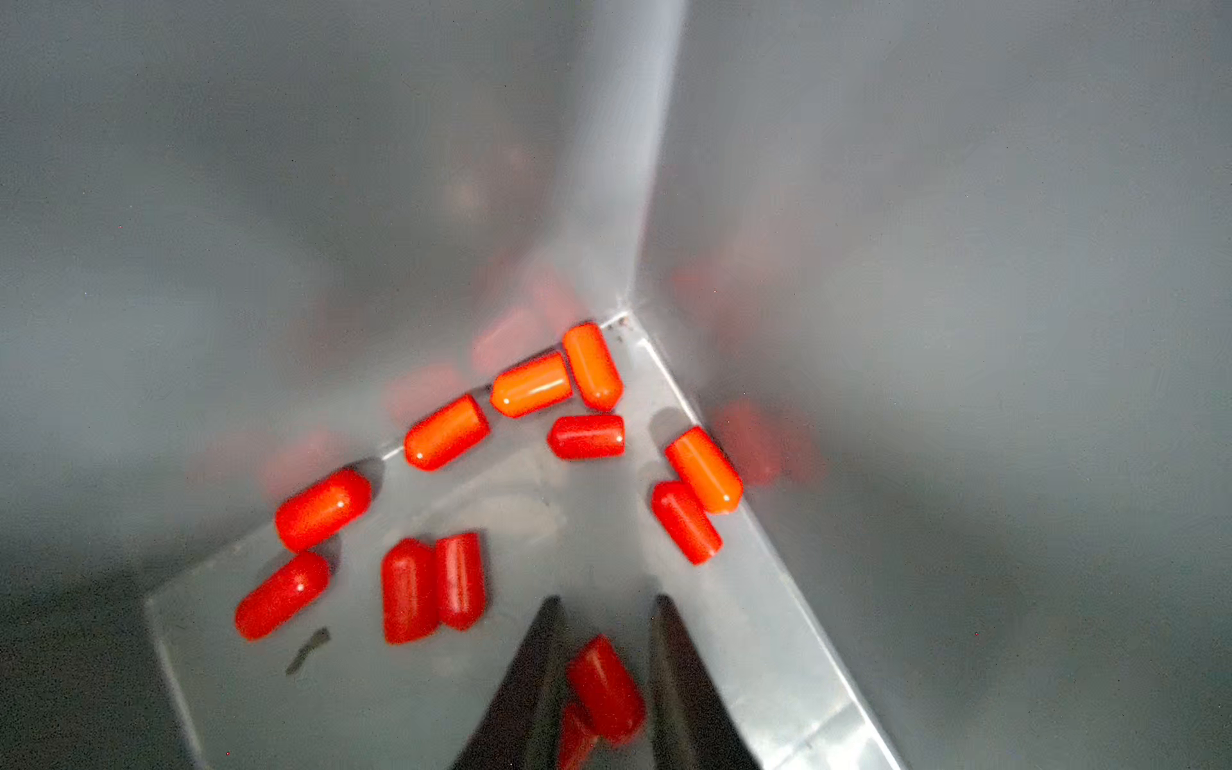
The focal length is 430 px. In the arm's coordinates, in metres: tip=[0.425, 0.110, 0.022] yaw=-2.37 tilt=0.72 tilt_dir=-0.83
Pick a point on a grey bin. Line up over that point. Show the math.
Grey bin: at (292, 174)
Where the gripper would land: (611, 625)
Gap right in the picture ≈ -0.034 m
Gap up in the picture ≈ 0.055 m
Picture right, in the arm's axes = (cos(yaw), sin(yaw)) = (cos(-2.37), sin(-2.37)) = (-0.717, -0.697)
Picture up, in the arm's axes = (-sin(yaw), cos(yaw)) = (0.697, -0.717)
Move = gap right × picture right + gap up × picture up = -0.034 × (-0.717, -0.697) + 0.055 × (0.697, -0.717) = (0.063, -0.016) m
New position = tip + move = (0.425, 0.110) + (0.063, -0.016) = (0.488, 0.094) m
Length of the move = √(0.063² + (-0.016)²) = 0.065 m
Lined up before moving (within 0.02 m)? 0.065 ≥ 0.02, so no
